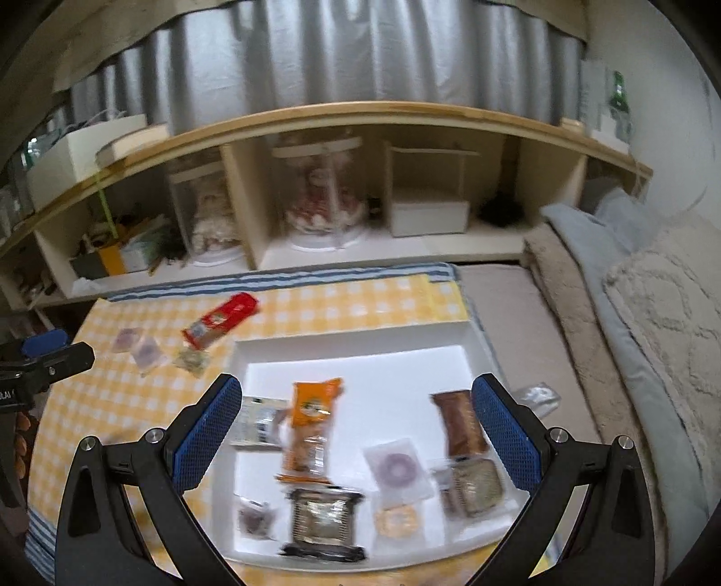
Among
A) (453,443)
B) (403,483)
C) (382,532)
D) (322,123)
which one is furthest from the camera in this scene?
(322,123)

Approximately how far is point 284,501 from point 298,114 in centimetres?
48.9

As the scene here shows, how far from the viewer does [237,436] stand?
26.5 centimetres

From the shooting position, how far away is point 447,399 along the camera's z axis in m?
0.299

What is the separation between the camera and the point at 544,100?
50.5 cm

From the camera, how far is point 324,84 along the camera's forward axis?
525 millimetres

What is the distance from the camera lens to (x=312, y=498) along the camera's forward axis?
0.684 feet

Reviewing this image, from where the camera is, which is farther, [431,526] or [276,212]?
[276,212]

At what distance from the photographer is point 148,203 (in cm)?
62.2

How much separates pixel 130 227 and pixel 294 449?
738 millimetres

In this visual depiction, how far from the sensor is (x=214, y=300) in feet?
1.448

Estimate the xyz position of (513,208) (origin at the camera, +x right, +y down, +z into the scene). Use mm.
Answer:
(438, -242, 649)

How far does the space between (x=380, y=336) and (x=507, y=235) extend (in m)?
0.447

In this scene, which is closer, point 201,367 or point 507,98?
point 201,367

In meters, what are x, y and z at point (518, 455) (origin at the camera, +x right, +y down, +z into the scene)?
(0.051, 0.049, 0.064)

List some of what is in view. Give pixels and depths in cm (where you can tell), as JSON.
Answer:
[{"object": "white tray", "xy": [352, 345], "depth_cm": 35.1}, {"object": "pale rug", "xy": [654, 325]}, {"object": "clear wrapper", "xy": [539, 397]}, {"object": "brown bar", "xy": [458, 422], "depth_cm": 27.5}, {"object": "orange packet", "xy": [313, 424], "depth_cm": 27.4}]

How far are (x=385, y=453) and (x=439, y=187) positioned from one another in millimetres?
546

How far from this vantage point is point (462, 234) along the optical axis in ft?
1.883
